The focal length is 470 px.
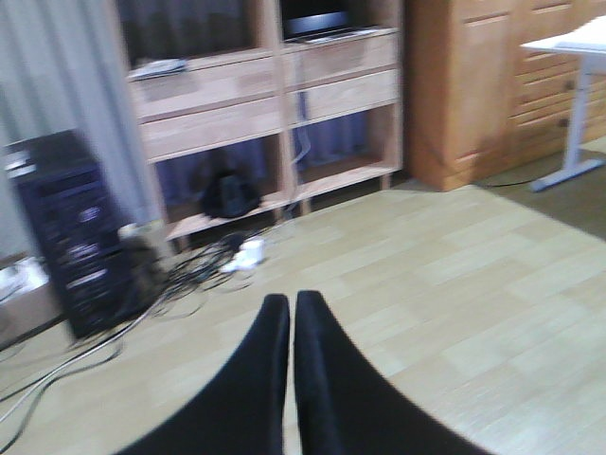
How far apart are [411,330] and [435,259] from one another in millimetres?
416

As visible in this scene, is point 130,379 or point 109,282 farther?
point 109,282

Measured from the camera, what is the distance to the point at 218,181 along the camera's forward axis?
1.905 meters

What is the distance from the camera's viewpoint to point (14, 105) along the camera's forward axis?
70.34 inches

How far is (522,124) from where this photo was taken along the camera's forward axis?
7.657 feet

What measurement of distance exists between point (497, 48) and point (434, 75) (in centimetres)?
29.4

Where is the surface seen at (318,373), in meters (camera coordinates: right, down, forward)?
(0.005, 0.030, 0.085)

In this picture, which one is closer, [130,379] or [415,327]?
[130,379]

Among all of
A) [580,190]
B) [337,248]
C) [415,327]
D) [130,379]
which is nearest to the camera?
[130,379]

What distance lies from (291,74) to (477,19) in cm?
82.1

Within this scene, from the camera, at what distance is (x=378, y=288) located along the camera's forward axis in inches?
65.37

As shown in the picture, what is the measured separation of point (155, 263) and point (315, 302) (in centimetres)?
179.3

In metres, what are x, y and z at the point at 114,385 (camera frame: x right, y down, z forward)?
(-0.500, 0.500, 1.335)

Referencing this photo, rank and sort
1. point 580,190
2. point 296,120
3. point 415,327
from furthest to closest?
point 580,190, point 296,120, point 415,327

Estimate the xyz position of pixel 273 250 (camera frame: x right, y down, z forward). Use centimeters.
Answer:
(-7.3, 17.1, 187.5)

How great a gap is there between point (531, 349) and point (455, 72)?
1.203 metres

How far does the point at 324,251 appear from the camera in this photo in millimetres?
1811

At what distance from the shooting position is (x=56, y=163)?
1.424 metres

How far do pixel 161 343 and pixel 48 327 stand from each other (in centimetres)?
45.7

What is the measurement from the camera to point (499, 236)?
6.136ft

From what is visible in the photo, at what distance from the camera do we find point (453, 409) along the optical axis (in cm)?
118.6

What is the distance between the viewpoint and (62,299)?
1.459 meters

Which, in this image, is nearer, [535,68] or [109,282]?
[109,282]
